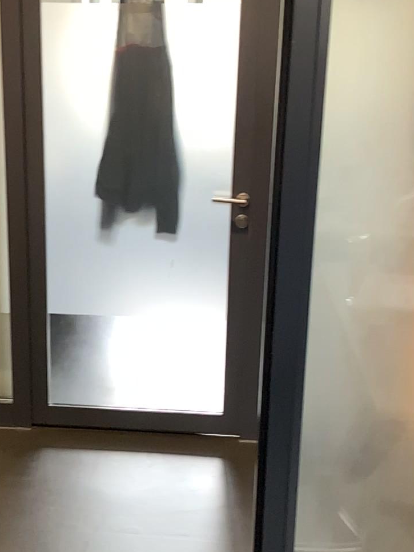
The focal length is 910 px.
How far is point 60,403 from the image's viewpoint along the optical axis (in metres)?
3.83

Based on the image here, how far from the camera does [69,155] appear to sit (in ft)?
11.9

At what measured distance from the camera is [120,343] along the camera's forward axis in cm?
379

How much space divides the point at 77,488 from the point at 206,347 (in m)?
0.81

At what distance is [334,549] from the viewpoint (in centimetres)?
194

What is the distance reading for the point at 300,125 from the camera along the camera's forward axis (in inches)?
65.8

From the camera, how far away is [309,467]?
1895 mm

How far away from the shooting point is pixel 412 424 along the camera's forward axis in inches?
73.1

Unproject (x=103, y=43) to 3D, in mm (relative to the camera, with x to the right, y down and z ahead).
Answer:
(-401, -899, 3548)

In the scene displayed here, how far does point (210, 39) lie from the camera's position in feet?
11.5

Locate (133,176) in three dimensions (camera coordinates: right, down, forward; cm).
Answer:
(-29, -40, 366)

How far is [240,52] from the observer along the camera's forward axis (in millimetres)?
3476

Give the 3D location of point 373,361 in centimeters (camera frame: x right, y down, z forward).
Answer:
(33, 17, 183)
